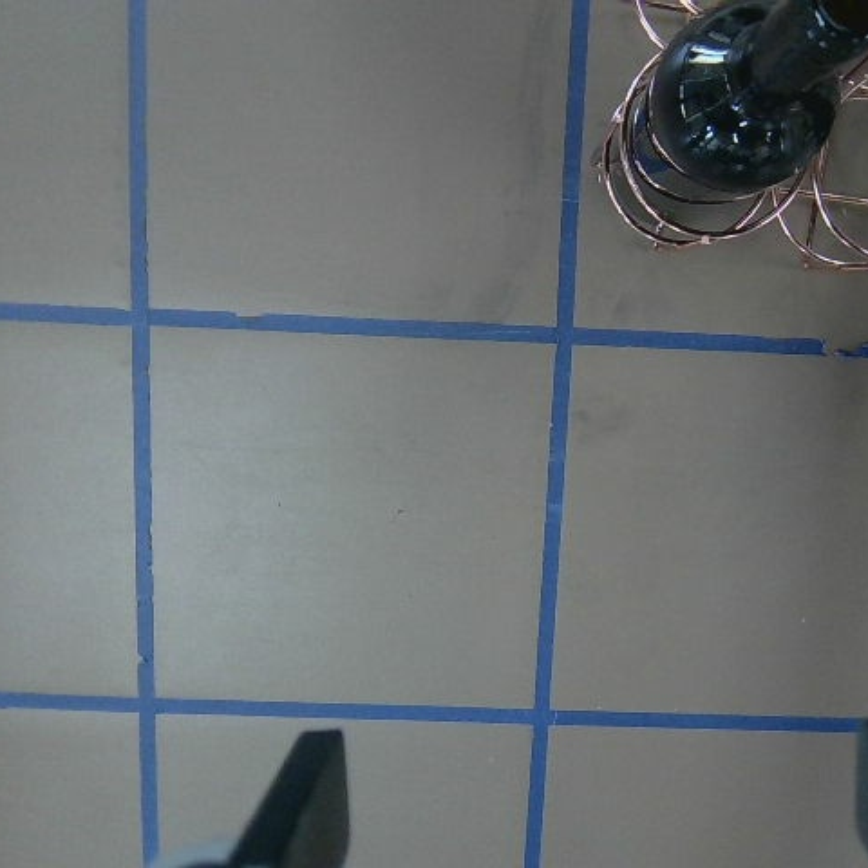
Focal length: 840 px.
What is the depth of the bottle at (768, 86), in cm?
31.3
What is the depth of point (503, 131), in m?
0.469
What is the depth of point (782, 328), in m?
0.491
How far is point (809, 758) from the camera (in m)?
0.536
